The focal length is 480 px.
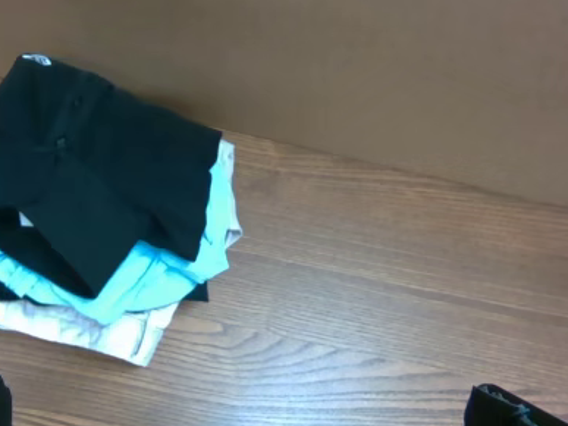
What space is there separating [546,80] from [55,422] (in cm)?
57.3

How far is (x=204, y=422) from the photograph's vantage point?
47.5 cm

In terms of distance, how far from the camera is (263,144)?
63.6cm

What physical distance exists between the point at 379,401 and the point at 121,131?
1.274ft

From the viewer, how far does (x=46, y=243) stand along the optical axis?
0.370 m

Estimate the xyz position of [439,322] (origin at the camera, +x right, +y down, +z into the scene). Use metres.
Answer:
(0.183, 0.131, 0.580)

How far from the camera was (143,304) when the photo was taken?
41.9 cm

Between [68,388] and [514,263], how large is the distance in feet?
1.827

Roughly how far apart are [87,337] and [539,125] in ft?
1.665

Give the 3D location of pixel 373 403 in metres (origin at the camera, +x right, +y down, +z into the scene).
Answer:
(0.097, 0.207, 0.522)

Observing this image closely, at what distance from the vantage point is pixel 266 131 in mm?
621

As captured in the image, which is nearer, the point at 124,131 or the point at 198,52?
the point at 124,131

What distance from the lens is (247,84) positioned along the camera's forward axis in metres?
0.534

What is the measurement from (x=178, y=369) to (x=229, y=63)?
0.328 metres

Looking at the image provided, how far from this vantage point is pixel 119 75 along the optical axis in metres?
0.554

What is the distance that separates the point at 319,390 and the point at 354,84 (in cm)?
32.7

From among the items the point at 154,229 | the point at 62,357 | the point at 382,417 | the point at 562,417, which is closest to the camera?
the point at 154,229

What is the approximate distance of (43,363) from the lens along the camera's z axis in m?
0.464

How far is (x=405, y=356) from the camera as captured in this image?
21.77 inches

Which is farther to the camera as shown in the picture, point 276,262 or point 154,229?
point 276,262

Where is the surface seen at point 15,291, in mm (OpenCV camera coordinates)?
(-220, 64, 369)

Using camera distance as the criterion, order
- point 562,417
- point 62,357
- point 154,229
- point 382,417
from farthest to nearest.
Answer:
point 562,417, point 382,417, point 62,357, point 154,229

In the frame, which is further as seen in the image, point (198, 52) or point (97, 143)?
point (198, 52)
